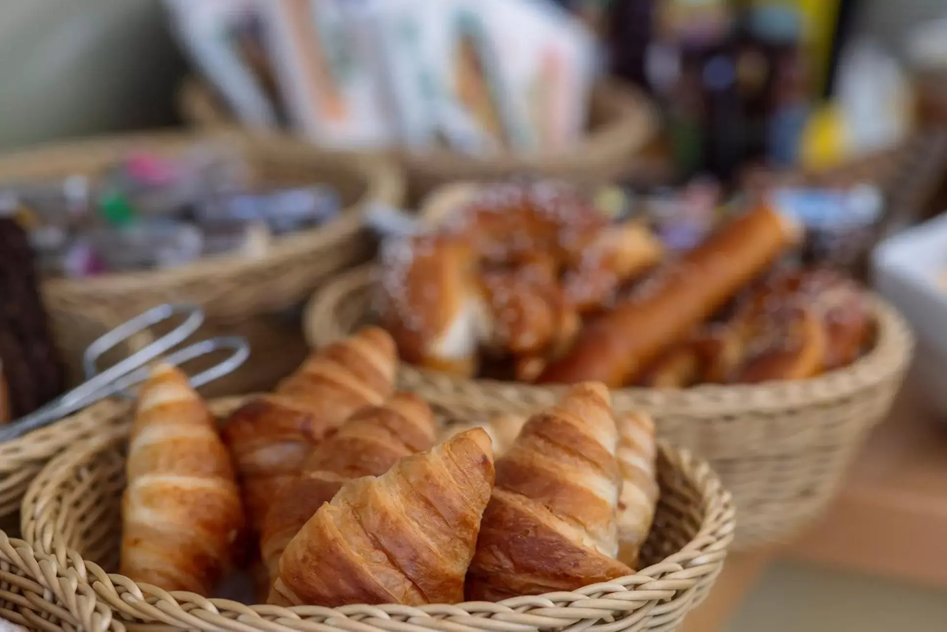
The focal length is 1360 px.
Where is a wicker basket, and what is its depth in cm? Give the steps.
Position in the image: (708, 423)
Edges: (310, 342), (860, 446)
Span in the image = sqrt((860 - 310)^2 + (446 - 342)^2) = 560 px
Physical span: about 29.2 cm
Distance from the camera = focal length * physical span / span in the image = 1360 * 29.2 / 560 = 70.9 cm
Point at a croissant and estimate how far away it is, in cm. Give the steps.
Position in the image: (177, 490)
Edges: (169, 367), (184, 589)
Span in the image = sqrt((184 - 169)^2 + (589 - 367)^2) = 223 px
Physical span: about 9.5 cm
Distance from the camera = focal length * physical span / span in the image = 1360 * 9.5 / 223 = 57.9 cm
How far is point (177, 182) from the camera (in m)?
0.950
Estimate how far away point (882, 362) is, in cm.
72.6
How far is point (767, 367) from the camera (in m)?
0.720
